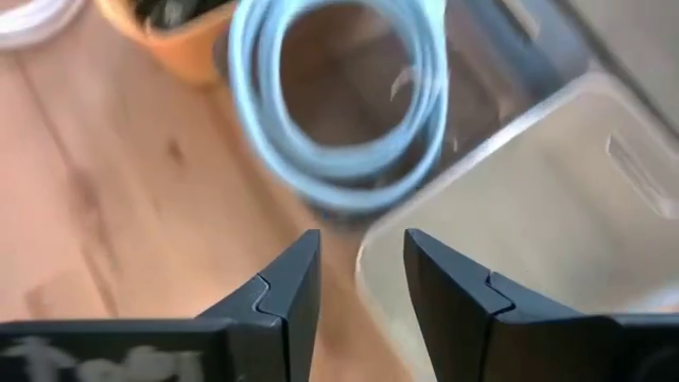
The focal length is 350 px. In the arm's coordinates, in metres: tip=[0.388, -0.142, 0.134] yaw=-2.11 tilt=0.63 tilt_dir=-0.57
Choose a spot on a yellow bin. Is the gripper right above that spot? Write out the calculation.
Yellow bin: pixel (180, 47)
Going straight down, the gripper lands at: (347, 268)
Offset right in the picture ≈ -0.101 m
Offset up in the picture ≈ 0.124 m
Picture right, in the arm's axes = (cos(yaw), sin(yaw)) = (cos(-2.11), sin(-2.11)) = (-0.513, -0.858)
Picture up, in the arm's axes = (-sin(yaw), cos(yaw)) = (0.858, -0.513)
Move = offset right · picture right + offset up · picture up = -0.101 · (-0.513, -0.858) + 0.124 · (0.858, -0.513) = (0.158, 0.023) m
Goal = tip + move = (0.388, -0.142) + (0.158, 0.023) = (0.546, -0.119) m
Length of the move = √(0.158² + 0.023²) = 0.160 m
Lined up (within 0.02 m)? 0.160 ≥ 0.02, so no
